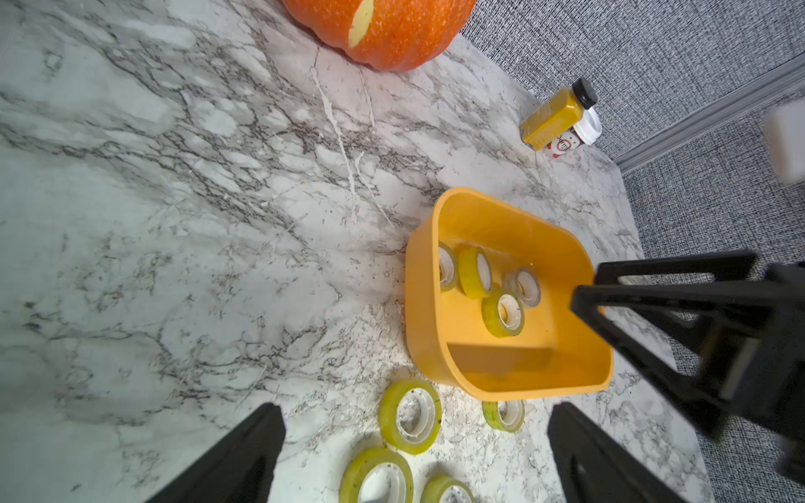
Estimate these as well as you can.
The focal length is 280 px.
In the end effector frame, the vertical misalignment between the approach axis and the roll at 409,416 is 11.6 cm down.
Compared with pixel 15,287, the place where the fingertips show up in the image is lower.
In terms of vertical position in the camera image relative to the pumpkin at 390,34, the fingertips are further down.
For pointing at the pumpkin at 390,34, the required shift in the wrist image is up.
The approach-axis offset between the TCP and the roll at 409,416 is 8.1 cm.
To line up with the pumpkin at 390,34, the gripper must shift left.
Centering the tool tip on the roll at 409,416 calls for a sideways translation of 0.1 cm to the left.
